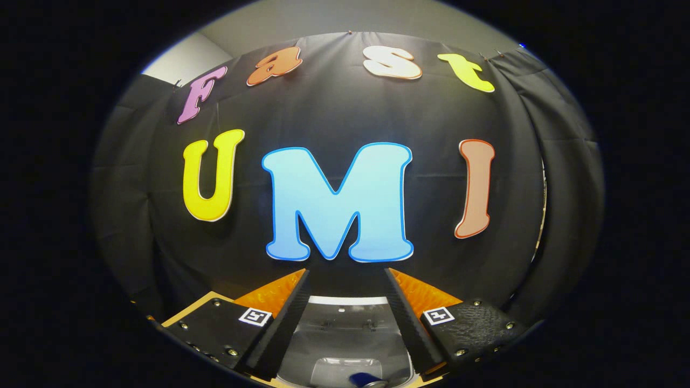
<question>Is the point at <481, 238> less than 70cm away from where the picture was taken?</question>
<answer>Yes</answer>
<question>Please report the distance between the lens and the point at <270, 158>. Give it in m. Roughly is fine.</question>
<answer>0.37m</answer>
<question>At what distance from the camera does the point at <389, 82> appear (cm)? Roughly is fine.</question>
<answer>36cm</answer>
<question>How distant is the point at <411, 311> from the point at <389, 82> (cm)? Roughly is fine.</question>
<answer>53cm</answer>
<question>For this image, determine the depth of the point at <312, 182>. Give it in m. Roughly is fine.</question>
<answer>0.36m</answer>
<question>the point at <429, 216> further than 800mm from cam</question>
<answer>No</answer>
